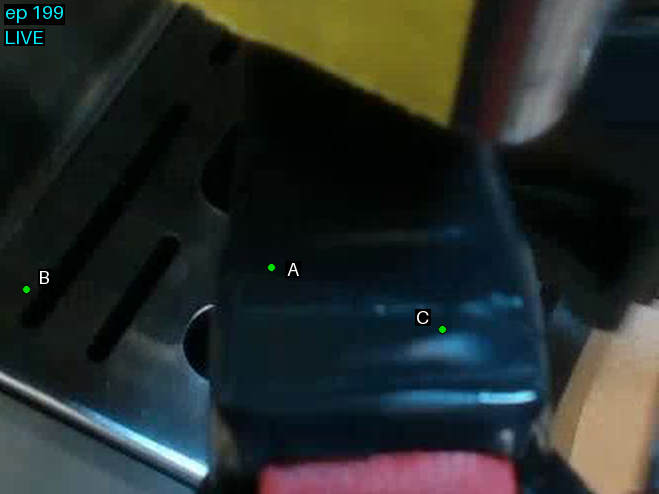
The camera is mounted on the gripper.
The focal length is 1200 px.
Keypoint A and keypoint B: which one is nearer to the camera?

keypoint A

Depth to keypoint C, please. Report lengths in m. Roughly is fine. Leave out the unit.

0.09

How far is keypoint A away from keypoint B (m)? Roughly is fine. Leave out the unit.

0.18

